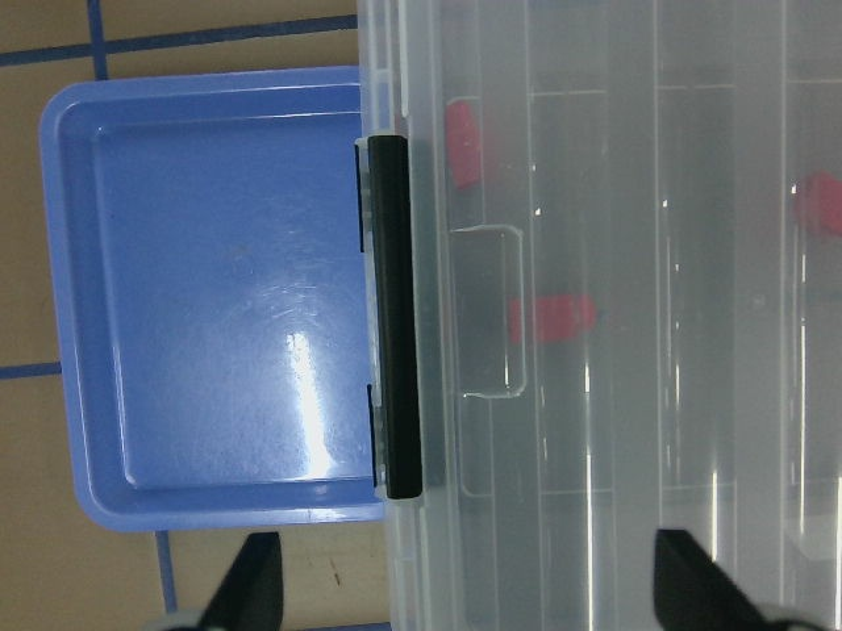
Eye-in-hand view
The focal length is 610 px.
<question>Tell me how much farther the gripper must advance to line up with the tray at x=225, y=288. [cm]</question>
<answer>31.4 cm.</answer>
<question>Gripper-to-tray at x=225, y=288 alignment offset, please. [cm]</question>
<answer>Left by 16.5 cm, up by 4.7 cm.</answer>
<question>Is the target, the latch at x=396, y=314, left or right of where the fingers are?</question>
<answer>Left.</answer>
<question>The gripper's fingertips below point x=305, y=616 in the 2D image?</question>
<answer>No.</answer>
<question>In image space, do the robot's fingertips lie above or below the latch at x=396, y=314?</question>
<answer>Below.</answer>
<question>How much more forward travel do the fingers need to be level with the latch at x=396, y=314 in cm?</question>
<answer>14.2 cm.</answer>
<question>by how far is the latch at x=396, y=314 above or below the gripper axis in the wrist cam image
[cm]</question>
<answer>Up by 4.4 cm.</answer>
